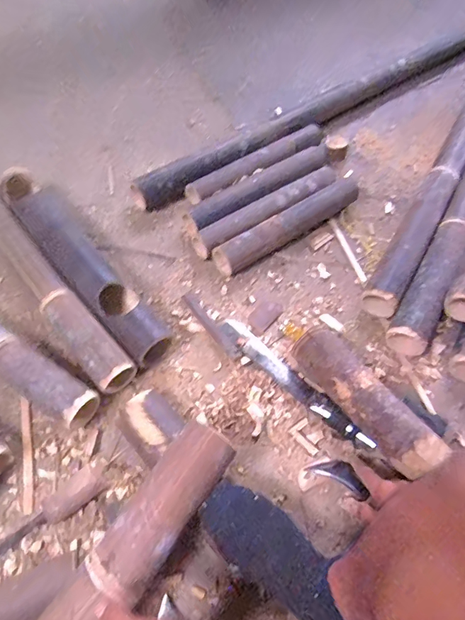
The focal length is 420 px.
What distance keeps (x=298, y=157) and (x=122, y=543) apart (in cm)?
83.4

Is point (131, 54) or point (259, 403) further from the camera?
point (131, 54)

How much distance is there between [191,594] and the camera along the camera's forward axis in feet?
1.833

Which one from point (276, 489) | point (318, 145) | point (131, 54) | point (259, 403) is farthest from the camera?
point (131, 54)

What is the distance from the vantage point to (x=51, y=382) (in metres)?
0.624

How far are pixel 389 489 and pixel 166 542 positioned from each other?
287 millimetres

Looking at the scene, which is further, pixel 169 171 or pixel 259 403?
pixel 169 171

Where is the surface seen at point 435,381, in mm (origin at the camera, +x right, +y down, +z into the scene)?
(361, 127, 752)

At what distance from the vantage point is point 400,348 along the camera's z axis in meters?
0.755

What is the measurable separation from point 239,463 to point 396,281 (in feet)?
1.438

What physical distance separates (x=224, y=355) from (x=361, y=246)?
0.405 metres

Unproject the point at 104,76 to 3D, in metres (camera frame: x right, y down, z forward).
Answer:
(-0.371, -0.677, 1.227)

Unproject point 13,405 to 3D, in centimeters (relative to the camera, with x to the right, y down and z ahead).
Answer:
(-35.1, 15.3, 67.9)

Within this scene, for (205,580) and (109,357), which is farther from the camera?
(109,357)

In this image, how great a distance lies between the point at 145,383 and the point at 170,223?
35.6 cm

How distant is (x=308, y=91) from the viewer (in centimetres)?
114.1

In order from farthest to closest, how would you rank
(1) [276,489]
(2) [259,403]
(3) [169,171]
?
(3) [169,171], (2) [259,403], (1) [276,489]

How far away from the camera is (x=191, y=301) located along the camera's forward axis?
2.590 feet

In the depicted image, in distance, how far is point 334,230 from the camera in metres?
0.927

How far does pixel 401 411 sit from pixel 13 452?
1.901 feet

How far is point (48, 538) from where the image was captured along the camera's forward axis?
58.0 cm

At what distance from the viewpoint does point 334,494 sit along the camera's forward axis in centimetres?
63.6

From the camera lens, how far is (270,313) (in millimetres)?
797
